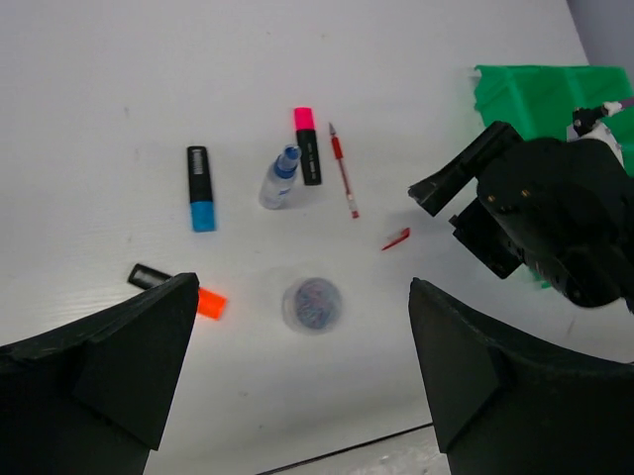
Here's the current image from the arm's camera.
point column 44, row 202 depth estimate: 16 inches
camera depth of point column 482, row 47: 26 inches
camera depth of point column 562, row 203: 9 inches
dist point column 562, row 203 to point column 188, row 230: 15 inches
point column 168, row 121 z-depth: 19 inches
point column 29, row 208 depth (from camera): 16 inches
